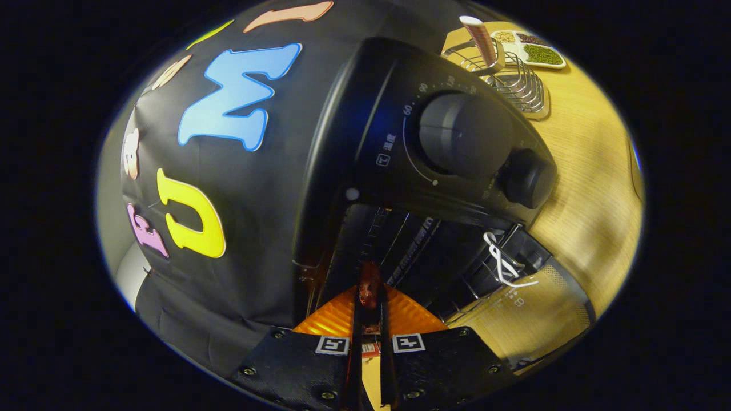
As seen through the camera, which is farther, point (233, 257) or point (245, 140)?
point (233, 257)

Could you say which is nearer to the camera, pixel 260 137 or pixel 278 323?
pixel 260 137

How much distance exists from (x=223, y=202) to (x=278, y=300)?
0.390 metres

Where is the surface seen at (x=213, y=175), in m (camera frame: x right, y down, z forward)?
(-0.395, -0.099, 0.337)

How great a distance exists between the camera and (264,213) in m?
0.412

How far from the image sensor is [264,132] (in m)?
0.326

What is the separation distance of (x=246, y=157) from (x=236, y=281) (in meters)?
0.435

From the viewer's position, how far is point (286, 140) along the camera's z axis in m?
0.346

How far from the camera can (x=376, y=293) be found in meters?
0.108

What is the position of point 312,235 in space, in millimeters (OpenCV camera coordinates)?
(-21, 12, 68)

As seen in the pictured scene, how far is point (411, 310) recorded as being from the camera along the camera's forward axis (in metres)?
0.092

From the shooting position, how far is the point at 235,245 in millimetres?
420

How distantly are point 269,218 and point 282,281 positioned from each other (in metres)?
0.232

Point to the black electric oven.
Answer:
(457, 137)

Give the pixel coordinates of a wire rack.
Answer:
(514, 80)

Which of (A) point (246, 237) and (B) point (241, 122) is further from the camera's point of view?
(A) point (246, 237)

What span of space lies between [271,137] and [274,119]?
48mm

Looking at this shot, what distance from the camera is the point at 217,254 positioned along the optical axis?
40.4cm

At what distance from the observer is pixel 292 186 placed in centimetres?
39.8
